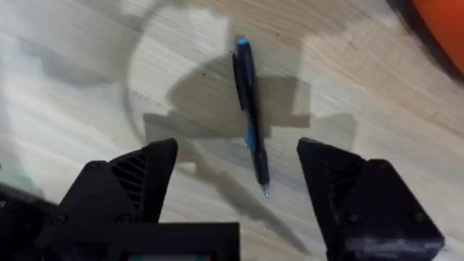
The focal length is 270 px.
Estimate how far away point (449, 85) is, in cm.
21.4
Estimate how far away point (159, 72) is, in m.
0.216
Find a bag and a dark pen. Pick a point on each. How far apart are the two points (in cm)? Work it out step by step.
Bag: at (444, 20), depth ≈ 16.2 cm
Dark pen: at (250, 116), depth ≈ 22.2 cm
Offset in the image plane ≈ 12.8 cm
Depth offset = 22.2 - 16.2 = 6.0 cm
Straight-line distance = sqrt(offset in the image plane^2 + depth offset^2) = sqrt(12.8^2 + 6.0^2) = 14.1 cm
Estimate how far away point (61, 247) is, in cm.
10.0
